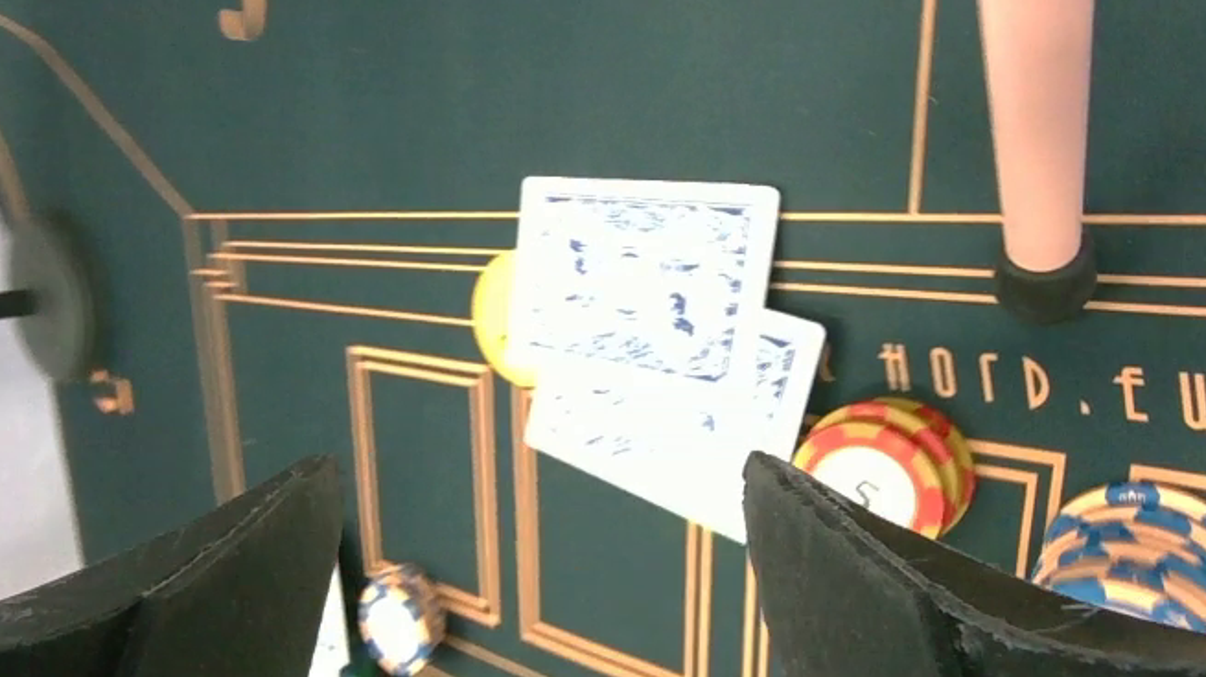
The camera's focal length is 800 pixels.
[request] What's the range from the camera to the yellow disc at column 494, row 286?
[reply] 11.2 in.
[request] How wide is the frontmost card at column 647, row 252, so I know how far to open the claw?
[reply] 2.2 in.
